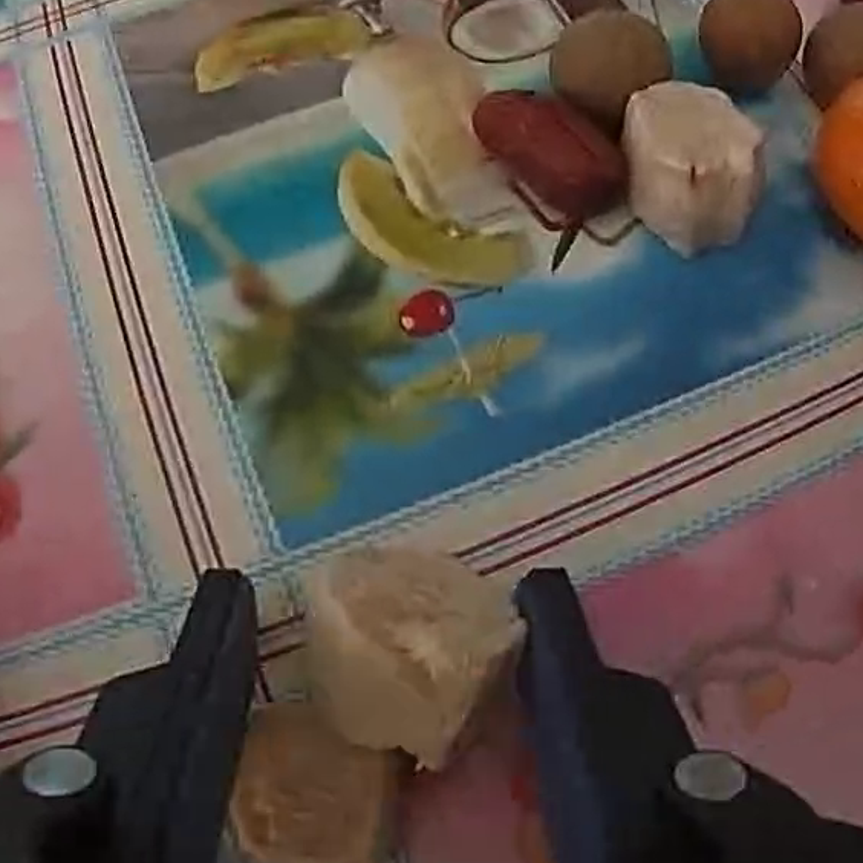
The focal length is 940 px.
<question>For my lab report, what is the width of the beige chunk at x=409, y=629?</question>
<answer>25 millimetres</answer>
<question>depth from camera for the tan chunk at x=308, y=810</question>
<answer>106 millimetres</answer>
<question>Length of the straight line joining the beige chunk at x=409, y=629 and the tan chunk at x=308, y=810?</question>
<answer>27 millimetres</answer>
